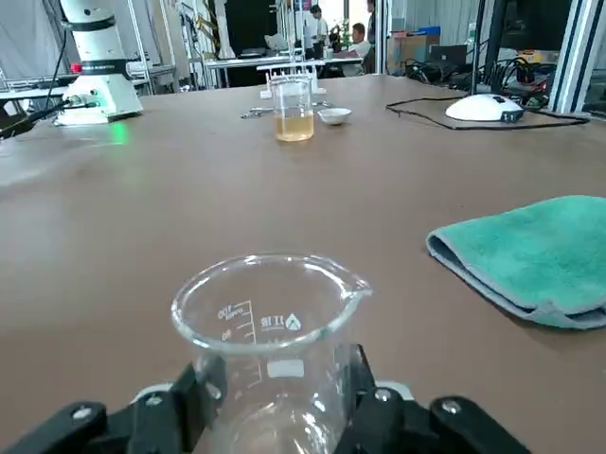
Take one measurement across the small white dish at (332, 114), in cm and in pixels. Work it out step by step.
Real span ≈ 5.8 cm
Edges: (319, 116), (348, 116)
Span in pixels = 348 - 319 = 29 px
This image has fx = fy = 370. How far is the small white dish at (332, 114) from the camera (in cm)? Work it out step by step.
Distance = focal length · real span / span in pixels = 370 · 5.8 / 29 = 74.0 cm
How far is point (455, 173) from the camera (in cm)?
44.2
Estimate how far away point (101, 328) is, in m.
0.229
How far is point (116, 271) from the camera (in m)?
0.290
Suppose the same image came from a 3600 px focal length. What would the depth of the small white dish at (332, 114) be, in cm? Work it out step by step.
Distance = focal length · real span / span in pixels = 3600 · 5.8 / 29 = 720.0 cm
